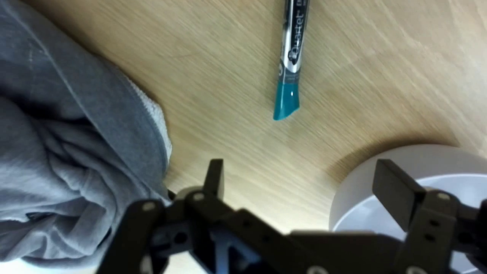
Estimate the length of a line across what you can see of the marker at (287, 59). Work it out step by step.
Physical span ≈ 1.5 cm
Edges: (280, 59), (301, 61)
Span in the image = √((301 - 280)² + (61 - 59)²) = 21 px
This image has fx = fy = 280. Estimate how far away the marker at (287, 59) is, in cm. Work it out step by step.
Distance from the camera = focal length × physical span / span in the image = 280 × 1.5 / 21 = 20.0 cm
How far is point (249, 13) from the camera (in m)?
0.194
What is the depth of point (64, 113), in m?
0.240
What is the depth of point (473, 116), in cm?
24.3
